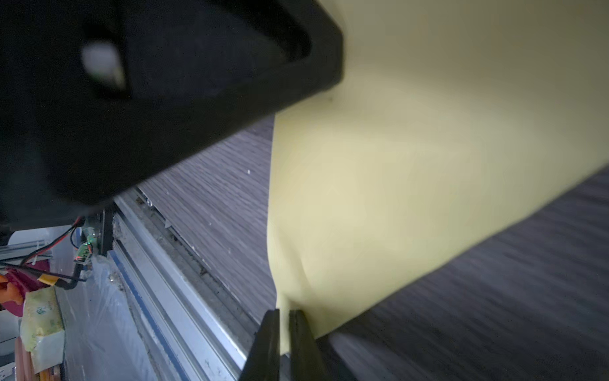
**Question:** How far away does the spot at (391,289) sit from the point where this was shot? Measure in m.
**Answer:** 0.075

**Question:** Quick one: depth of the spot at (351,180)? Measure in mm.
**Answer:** 80

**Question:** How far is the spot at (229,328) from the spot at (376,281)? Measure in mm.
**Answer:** 93

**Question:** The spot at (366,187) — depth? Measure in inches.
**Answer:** 3.0

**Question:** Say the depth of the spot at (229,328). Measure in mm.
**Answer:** 123

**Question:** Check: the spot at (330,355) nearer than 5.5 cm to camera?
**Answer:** Nope.

